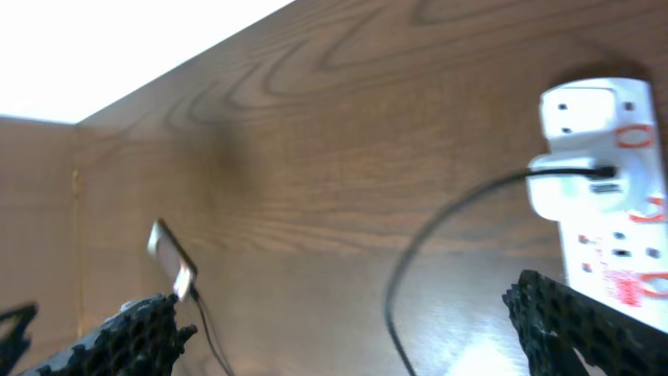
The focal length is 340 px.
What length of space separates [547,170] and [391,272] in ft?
0.651

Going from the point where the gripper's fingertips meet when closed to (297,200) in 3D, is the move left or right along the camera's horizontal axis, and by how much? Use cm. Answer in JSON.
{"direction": "left", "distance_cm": 4.5}

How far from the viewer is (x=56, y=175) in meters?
0.929

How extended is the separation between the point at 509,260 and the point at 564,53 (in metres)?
0.189

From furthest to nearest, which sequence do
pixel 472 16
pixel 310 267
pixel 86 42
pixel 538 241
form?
pixel 86 42 > pixel 310 267 > pixel 472 16 > pixel 538 241

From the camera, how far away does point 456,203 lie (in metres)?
0.345

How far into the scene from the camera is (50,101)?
790 mm

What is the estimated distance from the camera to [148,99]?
0.707 metres

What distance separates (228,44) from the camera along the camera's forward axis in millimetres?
553

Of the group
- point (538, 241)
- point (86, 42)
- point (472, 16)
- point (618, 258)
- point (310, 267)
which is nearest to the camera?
point (618, 258)

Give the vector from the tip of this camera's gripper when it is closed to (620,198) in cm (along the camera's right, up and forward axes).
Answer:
(19.7, 2.6, 13.3)

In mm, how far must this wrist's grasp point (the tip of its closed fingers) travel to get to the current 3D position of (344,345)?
373

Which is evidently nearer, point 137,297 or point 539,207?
point 539,207

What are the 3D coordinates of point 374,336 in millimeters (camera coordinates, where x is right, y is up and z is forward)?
(52, -179, 403)

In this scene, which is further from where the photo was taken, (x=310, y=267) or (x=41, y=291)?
(x=41, y=291)

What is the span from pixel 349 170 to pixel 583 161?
241mm

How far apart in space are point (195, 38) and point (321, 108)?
272mm

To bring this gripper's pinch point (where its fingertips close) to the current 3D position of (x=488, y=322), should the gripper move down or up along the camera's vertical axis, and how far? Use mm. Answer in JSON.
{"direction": "down", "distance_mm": 97}

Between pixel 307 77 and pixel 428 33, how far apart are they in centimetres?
16.8

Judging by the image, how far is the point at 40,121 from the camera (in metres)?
0.905

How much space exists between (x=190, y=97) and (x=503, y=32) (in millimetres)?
516

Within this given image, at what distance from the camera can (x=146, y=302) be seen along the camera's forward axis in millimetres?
86

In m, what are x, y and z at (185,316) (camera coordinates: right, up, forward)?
(-0.277, -0.248, 0.641)

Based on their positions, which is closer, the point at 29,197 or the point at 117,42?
the point at 117,42

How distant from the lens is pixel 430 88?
0.358m

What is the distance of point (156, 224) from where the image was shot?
26.92 inches

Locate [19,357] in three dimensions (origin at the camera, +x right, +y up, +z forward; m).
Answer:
(-0.308, -0.169, 0.333)
